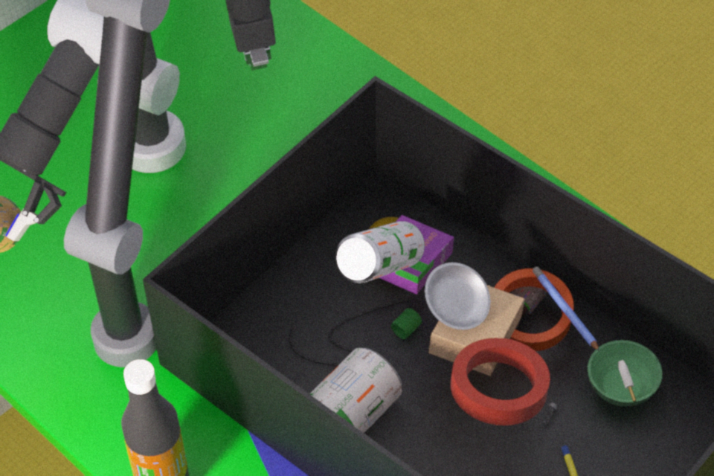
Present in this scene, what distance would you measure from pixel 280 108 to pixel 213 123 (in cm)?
9.2

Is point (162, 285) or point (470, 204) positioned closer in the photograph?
point (162, 285)

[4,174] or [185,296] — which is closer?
[185,296]

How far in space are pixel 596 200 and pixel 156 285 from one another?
1485mm

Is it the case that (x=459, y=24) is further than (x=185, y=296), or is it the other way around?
(x=459, y=24)

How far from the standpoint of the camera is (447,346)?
1.81 metres

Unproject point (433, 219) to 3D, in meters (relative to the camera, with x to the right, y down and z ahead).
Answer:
(0.096, -0.024, 2.038)

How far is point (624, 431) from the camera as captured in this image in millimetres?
1843

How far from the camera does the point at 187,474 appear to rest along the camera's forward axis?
1784 mm

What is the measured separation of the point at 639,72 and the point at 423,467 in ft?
5.47

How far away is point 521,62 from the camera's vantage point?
331.5 cm

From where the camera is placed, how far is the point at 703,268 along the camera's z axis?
117.53 inches

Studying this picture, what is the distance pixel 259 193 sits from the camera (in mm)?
1877

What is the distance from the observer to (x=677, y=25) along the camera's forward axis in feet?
11.07

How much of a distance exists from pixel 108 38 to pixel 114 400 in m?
0.47

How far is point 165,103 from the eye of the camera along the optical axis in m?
2.02

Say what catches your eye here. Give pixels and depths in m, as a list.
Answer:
- cap (406,323): 1.911 m

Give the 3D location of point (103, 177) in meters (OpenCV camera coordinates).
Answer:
(-0.269, -0.064, 1.711)
